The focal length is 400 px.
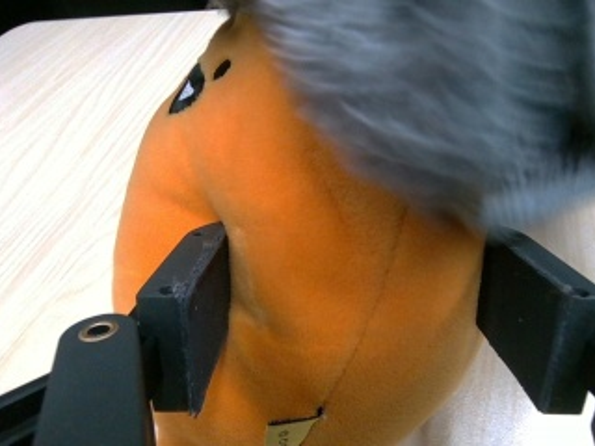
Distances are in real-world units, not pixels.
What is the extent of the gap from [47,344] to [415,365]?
17.7cm

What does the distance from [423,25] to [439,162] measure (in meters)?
0.022

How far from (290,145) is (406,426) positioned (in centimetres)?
6.5

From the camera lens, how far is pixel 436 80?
0.209 ft

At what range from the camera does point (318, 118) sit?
7.1 cm

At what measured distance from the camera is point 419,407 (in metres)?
0.085

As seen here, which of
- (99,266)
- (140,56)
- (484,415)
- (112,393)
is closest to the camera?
(112,393)

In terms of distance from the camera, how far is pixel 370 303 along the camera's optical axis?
0.247 ft

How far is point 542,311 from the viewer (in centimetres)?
7.0

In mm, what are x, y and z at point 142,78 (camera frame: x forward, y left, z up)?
(345, 131, 122)

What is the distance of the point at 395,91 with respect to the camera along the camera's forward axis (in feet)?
0.214

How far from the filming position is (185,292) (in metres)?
0.067

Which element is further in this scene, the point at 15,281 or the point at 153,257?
the point at 15,281

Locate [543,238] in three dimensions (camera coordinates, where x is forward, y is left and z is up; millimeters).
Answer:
(172, -108, -7)

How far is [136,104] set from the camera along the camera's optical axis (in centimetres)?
31.8

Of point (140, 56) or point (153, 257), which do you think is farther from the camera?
point (140, 56)

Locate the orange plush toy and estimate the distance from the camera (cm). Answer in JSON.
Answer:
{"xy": [294, 279], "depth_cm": 7.7}
